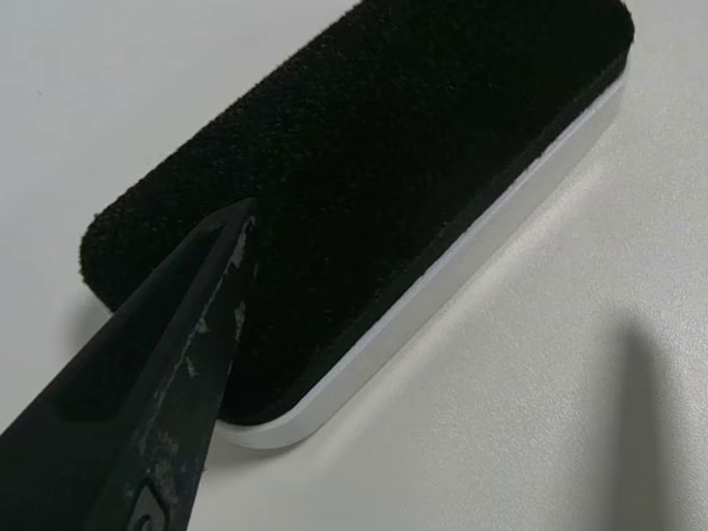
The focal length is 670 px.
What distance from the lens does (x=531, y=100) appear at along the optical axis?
0.442ft

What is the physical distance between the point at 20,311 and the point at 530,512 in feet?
0.40

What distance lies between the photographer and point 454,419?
14.3 centimetres

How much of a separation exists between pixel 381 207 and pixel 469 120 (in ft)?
0.09

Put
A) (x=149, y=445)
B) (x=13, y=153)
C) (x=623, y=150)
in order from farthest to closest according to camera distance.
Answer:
(x=13, y=153) → (x=623, y=150) → (x=149, y=445)

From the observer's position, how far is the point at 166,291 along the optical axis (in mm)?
99

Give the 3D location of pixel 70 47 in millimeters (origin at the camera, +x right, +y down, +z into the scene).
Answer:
(-77, -61, 193)

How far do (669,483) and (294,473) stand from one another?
0.08m

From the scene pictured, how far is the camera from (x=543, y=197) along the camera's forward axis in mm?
156

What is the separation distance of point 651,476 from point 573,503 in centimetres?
1.8

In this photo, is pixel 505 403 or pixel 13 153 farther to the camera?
pixel 13 153

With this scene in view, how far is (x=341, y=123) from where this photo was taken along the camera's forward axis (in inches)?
5.48

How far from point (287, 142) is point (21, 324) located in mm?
76

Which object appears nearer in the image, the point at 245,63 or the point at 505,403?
the point at 505,403

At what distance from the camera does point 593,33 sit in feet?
0.45

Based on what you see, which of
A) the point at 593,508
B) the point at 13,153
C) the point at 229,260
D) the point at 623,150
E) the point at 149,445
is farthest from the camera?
the point at 13,153

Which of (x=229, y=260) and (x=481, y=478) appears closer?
(x=229, y=260)

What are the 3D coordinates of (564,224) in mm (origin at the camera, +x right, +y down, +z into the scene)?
(51, -10, 155)

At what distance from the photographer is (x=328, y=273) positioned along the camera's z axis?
0.13 meters

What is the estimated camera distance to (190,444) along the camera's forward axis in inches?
3.62

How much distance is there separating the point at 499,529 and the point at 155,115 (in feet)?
0.43

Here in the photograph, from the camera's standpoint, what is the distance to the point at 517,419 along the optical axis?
141mm

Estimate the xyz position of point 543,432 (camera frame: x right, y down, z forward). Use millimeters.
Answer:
(40, 35, 139)
